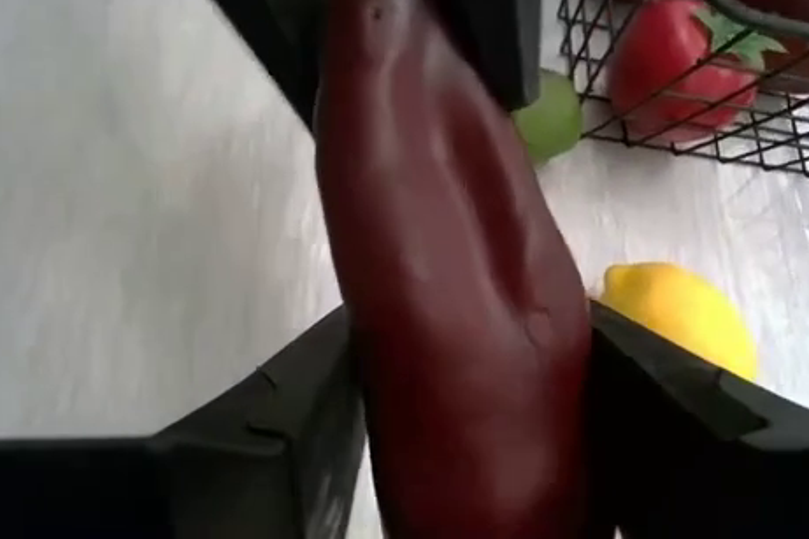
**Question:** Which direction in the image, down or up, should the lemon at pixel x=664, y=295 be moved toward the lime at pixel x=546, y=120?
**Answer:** up

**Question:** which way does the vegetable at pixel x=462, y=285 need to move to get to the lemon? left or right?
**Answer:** right

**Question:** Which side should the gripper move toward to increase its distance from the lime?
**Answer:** left

